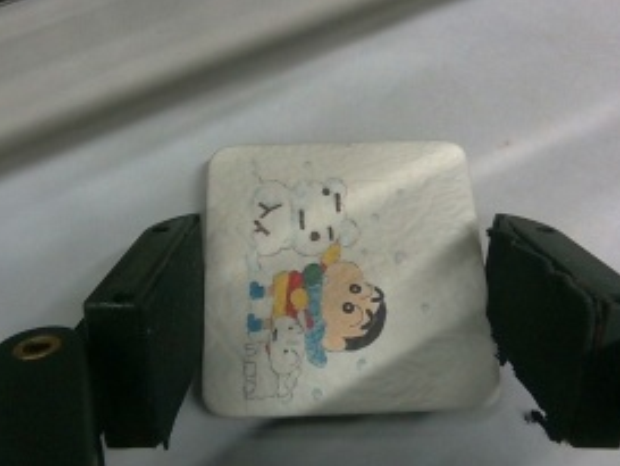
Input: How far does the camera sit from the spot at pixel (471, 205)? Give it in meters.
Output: 0.096 m.
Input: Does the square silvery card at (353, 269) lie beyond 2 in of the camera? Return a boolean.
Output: True
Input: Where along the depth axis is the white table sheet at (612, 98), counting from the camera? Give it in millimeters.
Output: 131 mm.
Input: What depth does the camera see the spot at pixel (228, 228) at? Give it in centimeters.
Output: 9.3 cm.
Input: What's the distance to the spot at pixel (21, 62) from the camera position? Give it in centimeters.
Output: 12.4 cm.
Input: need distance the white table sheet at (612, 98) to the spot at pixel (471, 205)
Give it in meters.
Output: 0.067 m.
